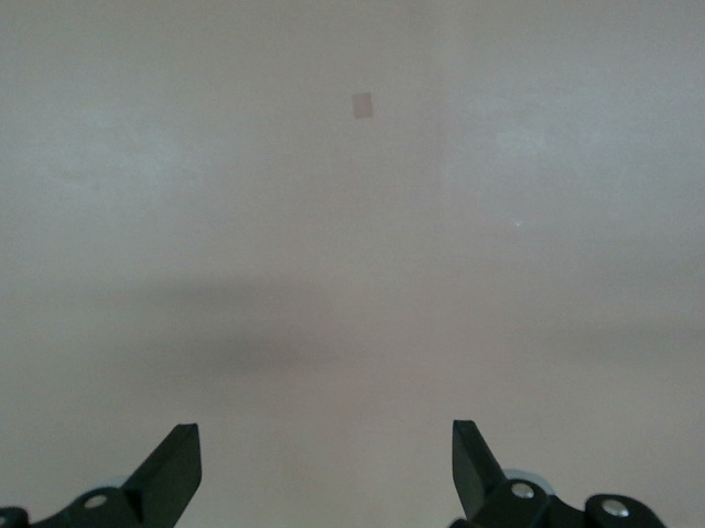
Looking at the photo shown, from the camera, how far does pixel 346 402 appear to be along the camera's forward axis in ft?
1.931

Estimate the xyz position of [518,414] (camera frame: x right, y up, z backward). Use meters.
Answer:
(0.221, -0.198, -0.579)

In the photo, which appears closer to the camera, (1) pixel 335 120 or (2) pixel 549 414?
(1) pixel 335 120

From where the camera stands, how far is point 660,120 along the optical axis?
512mm

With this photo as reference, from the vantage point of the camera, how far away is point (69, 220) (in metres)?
0.568

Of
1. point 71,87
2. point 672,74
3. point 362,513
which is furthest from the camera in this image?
point 362,513

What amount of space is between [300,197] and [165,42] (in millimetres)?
253

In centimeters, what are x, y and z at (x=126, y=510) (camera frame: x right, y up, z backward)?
(-5.4, -5.7, -10.0)

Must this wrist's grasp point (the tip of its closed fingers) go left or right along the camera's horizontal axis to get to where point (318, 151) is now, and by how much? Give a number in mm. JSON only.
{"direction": "left", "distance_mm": 36}

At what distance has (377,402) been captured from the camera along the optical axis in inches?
23.08

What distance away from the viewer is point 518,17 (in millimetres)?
502

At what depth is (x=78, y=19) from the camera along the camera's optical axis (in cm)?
52.7

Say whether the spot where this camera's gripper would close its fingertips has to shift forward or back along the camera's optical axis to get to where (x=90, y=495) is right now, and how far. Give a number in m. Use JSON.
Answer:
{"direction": "back", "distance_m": 0.061}

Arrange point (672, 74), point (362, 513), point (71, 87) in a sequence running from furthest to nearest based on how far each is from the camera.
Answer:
1. point (362, 513)
2. point (71, 87)
3. point (672, 74)

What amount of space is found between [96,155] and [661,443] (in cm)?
84.8

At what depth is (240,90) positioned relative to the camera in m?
0.532

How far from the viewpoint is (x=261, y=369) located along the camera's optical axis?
1.927 feet

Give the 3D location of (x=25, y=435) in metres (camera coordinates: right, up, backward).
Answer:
(-0.483, -0.244, -0.619)

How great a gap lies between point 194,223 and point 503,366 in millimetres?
453

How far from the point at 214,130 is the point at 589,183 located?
18.76 inches

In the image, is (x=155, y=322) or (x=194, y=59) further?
(x=155, y=322)

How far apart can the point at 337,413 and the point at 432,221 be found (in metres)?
0.292

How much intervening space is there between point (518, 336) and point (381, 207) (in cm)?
24.7

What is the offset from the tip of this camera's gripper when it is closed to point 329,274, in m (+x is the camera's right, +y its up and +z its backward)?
(-0.024, 0.055, -0.398)

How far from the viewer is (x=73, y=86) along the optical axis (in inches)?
21.26

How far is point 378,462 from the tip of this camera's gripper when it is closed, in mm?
486
